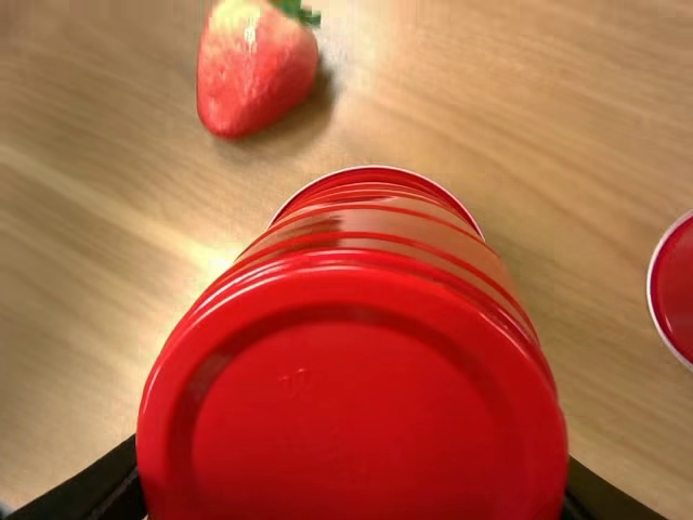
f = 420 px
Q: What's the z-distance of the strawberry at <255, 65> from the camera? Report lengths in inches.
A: 8.0 in or so.
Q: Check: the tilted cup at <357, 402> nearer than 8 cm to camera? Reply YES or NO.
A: YES
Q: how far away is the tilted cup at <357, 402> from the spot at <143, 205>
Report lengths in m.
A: My estimate is 0.233 m.
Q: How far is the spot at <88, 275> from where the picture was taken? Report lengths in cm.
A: Somewhere near 25.1 cm.
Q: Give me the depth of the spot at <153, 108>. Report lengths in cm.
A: Depth: 25.6 cm.
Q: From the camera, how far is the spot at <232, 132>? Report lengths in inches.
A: Approximately 8.8 in.
